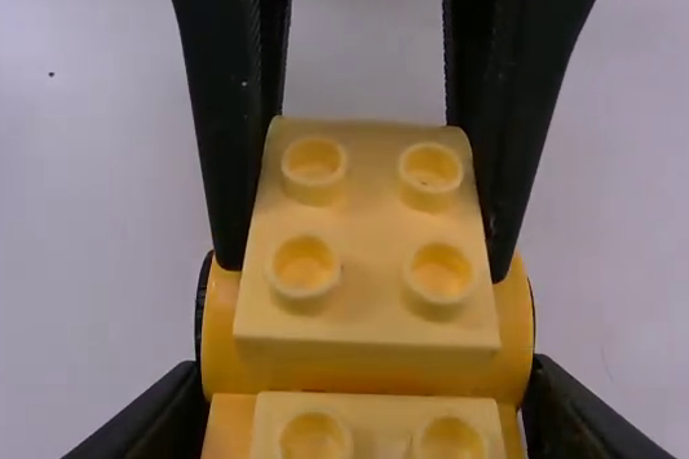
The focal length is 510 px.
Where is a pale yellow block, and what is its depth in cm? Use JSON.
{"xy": [326, 450], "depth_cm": 5.9}
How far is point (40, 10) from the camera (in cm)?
17.9
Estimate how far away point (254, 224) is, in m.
0.07
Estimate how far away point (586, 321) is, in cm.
12.3
